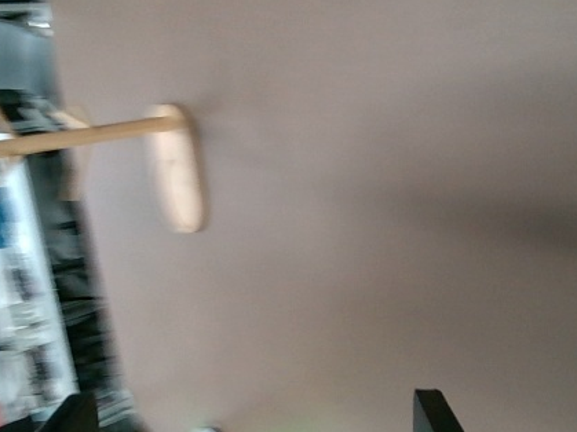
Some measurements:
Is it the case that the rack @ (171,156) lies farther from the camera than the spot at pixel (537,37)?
yes
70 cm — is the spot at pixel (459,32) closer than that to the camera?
yes
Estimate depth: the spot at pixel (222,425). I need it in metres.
1.055 m
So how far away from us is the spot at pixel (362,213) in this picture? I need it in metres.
0.562 m
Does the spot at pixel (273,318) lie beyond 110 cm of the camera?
no
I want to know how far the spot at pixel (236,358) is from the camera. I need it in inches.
36.2 in
